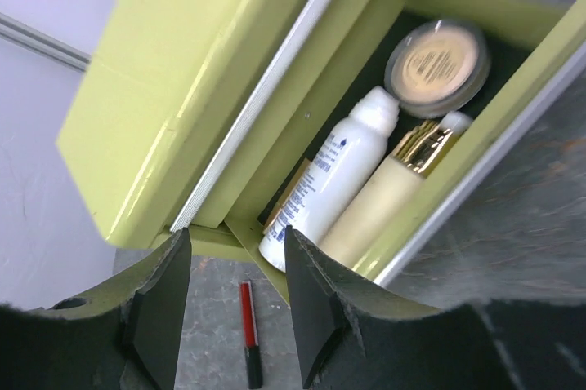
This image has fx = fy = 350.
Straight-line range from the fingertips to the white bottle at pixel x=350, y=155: 139 millimetres.
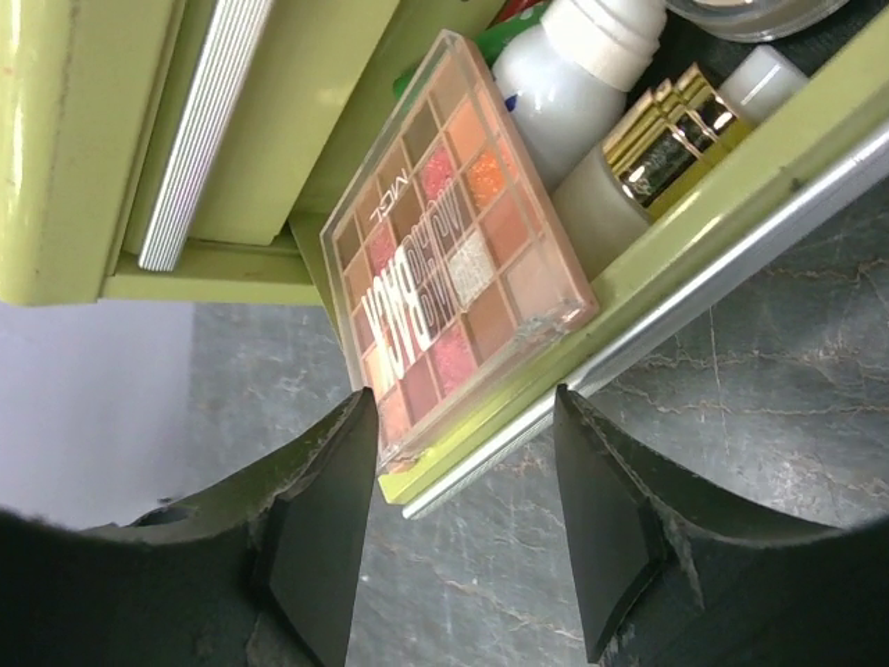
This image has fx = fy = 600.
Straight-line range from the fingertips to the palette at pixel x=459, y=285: 42 millimetres.
